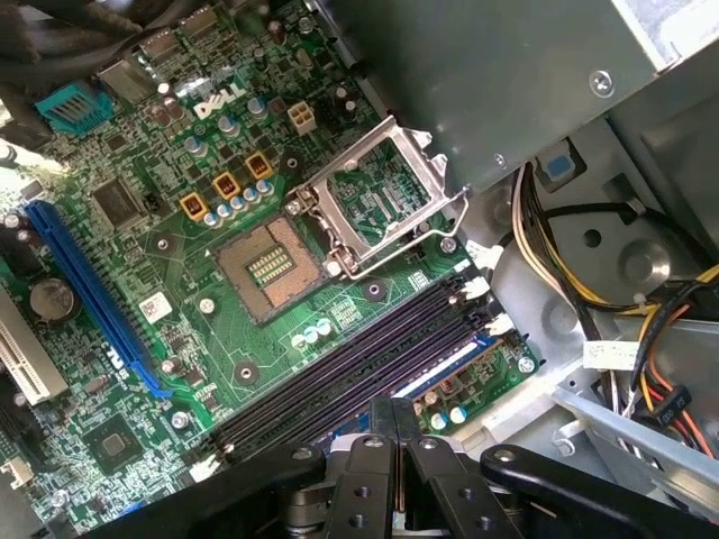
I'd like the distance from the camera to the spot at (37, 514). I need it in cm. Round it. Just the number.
21
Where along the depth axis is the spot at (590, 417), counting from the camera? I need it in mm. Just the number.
188
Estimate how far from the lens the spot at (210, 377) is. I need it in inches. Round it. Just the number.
8
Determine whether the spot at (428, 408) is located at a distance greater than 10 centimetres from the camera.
yes
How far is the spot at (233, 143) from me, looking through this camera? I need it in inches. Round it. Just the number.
9
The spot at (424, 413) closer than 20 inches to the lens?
yes
